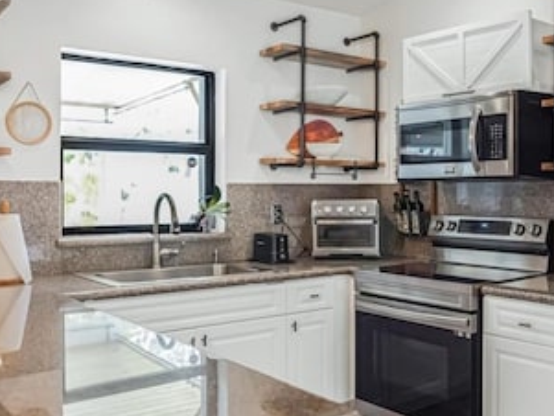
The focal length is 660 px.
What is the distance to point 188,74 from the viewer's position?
3903 mm

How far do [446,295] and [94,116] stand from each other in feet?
6.75

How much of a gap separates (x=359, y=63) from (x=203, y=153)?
3.76ft

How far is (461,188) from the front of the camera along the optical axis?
12.2 feet

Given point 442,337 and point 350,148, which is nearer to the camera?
point 442,337

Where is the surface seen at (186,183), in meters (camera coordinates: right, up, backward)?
(-0.51, 0.15, -3.90)

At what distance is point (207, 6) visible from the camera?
3.79m

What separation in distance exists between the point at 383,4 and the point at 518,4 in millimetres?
1044

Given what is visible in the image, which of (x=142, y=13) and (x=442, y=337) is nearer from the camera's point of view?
(x=442, y=337)

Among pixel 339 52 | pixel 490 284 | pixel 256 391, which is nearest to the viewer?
pixel 256 391

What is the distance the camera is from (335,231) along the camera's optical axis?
12.8 feet

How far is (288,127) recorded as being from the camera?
13.5 ft

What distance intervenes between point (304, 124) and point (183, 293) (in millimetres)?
1443

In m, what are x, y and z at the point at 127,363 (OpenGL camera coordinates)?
(-0.32, -0.34, -1.49)

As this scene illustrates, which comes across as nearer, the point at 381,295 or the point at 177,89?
the point at 381,295

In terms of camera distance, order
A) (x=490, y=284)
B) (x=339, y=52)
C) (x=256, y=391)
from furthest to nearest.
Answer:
(x=339, y=52), (x=490, y=284), (x=256, y=391)

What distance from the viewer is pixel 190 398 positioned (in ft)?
4.01

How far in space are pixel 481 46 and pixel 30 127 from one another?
222 cm

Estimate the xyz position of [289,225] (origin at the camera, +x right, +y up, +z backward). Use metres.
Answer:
(0.09, -0.11, -4.07)

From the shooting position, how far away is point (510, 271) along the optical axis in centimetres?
327

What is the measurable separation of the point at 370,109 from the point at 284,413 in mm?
3318

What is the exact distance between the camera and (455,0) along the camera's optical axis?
374 cm

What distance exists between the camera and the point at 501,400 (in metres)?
2.75
